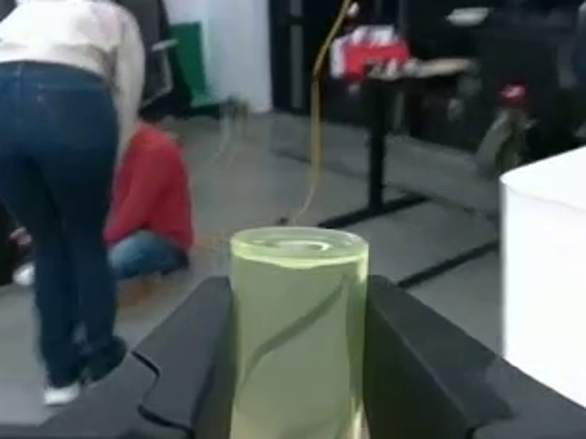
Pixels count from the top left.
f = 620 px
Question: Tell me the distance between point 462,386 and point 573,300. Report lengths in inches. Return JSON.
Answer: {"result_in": 16.5}

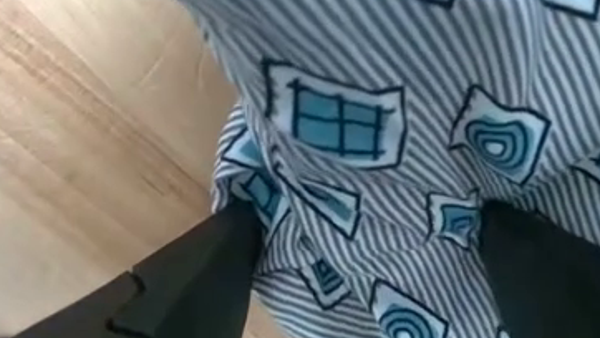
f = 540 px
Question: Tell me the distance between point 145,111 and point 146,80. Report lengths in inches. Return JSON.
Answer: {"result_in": 0.2}

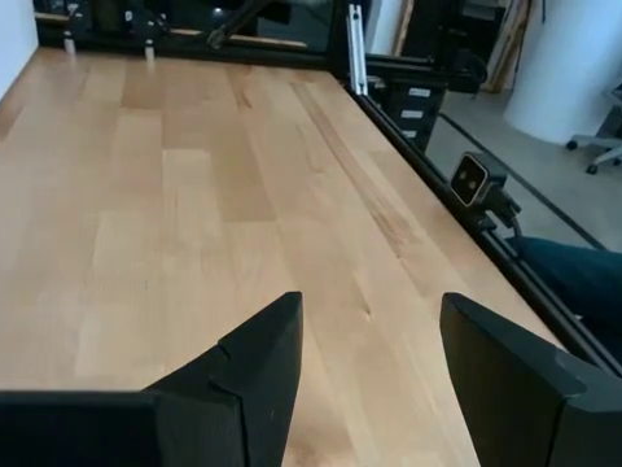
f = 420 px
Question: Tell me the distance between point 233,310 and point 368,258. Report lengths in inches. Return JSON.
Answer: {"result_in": 5.2}

